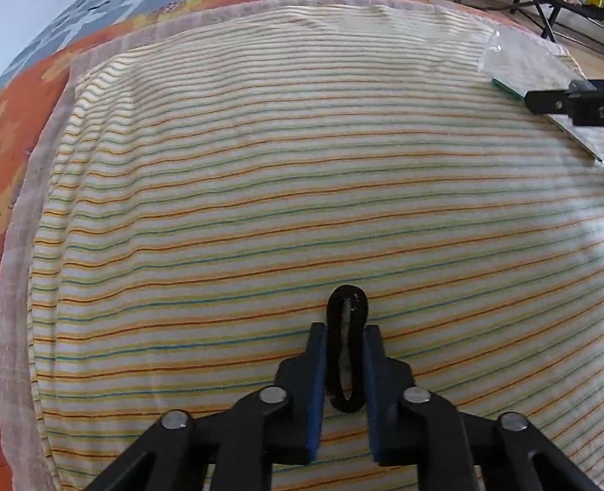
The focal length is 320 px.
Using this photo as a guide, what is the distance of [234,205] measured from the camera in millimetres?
148

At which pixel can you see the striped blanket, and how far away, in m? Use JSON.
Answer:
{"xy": [237, 185], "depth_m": 0.153}

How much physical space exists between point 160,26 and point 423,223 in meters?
0.311

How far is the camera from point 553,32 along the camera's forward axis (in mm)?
1036

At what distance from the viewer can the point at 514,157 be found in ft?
0.544

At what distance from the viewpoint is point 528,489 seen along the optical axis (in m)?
0.036

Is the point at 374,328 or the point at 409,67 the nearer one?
the point at 374,328

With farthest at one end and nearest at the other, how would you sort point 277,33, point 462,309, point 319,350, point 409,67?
point 277,33, point 409,67, point 462,309, point 319,350

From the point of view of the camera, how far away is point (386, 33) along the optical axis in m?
0.229

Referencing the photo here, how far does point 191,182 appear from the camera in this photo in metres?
0.155

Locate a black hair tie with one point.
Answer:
[348, 349]

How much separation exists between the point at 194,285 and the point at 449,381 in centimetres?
11.4

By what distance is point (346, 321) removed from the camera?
0.124m

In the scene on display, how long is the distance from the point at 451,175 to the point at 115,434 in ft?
0.682

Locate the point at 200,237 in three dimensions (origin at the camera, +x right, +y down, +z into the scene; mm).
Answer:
(-47, -4, 141)

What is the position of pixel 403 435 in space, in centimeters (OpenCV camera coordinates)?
(2.3, 4.6, 6.4)

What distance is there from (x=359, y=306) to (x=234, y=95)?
15.1cm

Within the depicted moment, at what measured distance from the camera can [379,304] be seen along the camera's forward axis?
127 mm

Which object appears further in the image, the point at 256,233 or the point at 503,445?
the point at 256,233
